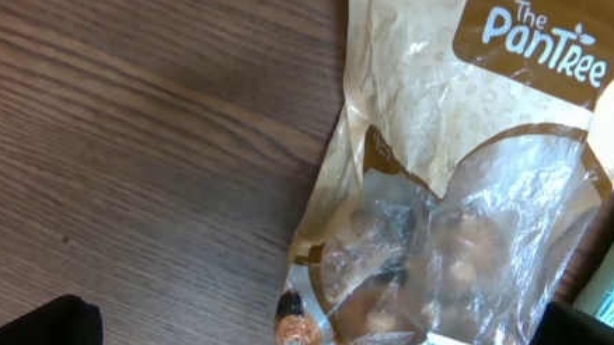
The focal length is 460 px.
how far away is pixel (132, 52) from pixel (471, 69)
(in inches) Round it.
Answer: Straight line: 6 in.
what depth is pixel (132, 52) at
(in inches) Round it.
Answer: Roughly 8 in from the viewpoint.
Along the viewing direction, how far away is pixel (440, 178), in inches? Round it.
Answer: About 7 in.
